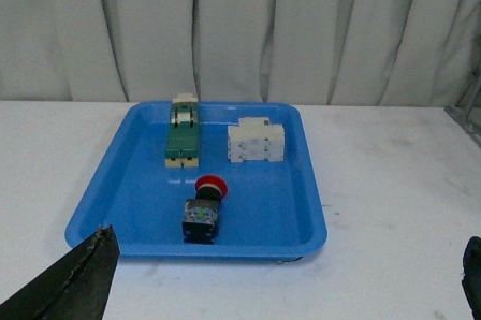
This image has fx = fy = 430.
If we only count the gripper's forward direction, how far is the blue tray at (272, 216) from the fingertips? Around 317 mm to go.
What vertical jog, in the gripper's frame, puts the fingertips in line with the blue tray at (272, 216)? Go 259 mm down.
